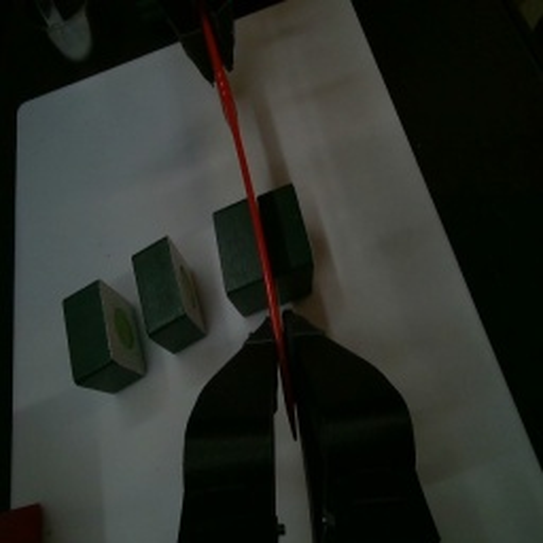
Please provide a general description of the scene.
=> A white board lies on a dark surface in dim lighting, with three dark green blocks standing on it. Black gripper fingers reach in from the bottom, and a long, thin red object extends from between them to another dark, jaw-like object at the top.
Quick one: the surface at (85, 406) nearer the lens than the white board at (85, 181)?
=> yes
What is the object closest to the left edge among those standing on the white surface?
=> A dark green block
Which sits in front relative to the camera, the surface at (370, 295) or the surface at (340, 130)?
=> the surface at (370, 295)
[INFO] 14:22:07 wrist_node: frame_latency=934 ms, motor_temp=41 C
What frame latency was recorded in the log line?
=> 934 ms
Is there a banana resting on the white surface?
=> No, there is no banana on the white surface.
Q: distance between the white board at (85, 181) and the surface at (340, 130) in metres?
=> approximately 0.155 metres
